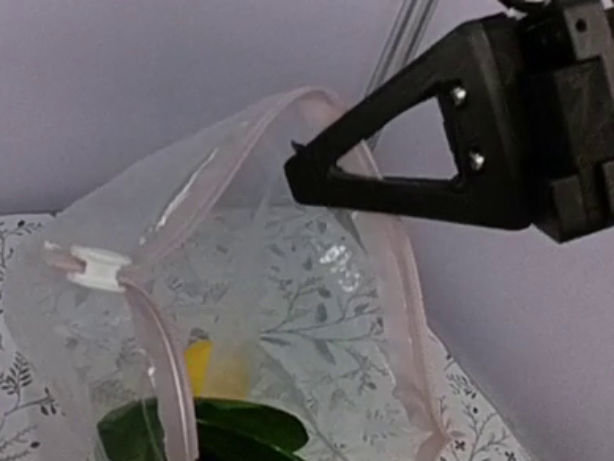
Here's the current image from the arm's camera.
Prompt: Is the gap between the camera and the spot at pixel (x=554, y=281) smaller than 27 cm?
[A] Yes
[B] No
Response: B

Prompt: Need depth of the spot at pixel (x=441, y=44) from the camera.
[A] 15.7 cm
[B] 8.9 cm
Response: A

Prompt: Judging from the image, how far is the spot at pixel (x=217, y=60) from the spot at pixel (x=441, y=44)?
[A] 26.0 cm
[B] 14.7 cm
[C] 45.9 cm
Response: C

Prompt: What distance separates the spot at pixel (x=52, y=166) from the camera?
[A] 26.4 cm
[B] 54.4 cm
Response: B

